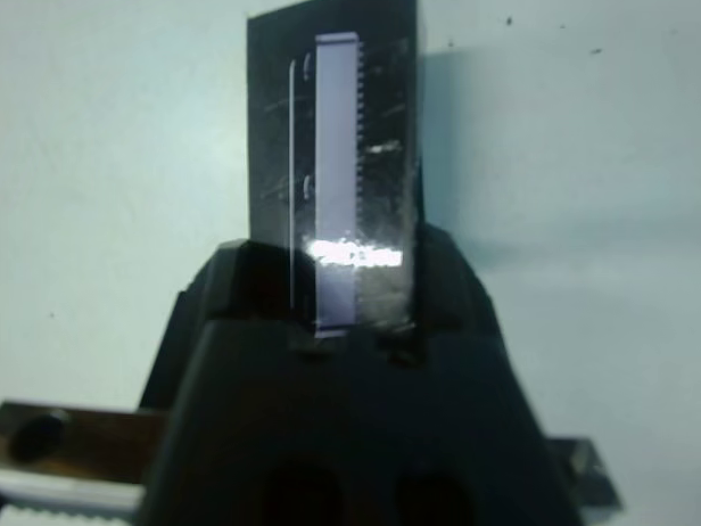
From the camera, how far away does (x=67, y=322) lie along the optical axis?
21.3 cm

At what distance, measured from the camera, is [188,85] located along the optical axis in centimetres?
16.4

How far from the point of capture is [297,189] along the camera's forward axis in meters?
0.098

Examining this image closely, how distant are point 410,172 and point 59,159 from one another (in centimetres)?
21.4

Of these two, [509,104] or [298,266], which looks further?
[509,104]

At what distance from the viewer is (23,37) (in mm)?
178

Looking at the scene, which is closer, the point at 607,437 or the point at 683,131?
the point at 683,131

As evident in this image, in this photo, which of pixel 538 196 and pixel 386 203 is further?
pixel 538 196

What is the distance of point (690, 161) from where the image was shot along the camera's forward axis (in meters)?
0.125

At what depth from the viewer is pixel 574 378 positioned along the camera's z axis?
0.489 ft

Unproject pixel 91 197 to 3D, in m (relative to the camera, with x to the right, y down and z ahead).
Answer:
(-0.152, -0.038, 0.189)

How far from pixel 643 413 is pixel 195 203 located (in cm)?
23.1

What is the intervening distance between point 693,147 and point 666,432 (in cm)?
11.6

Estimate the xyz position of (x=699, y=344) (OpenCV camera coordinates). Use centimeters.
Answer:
(13.9, 3.2, 13.5)

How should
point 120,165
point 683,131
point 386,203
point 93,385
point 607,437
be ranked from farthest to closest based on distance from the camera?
point 93,385 → point 120,165 → point 607,437 → point 683,131 → point 386,203

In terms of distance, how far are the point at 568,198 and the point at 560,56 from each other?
0.053m

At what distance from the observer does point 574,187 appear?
0.136 metres

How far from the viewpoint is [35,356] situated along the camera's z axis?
0.226 m

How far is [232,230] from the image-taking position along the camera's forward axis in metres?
0.174

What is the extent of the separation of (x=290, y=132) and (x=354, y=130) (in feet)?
0.063

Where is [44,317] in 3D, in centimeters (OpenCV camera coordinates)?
(-20.9, 3.7, 21.7)

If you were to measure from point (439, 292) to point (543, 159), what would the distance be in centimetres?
9.4

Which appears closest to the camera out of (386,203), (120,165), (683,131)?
(386,203)
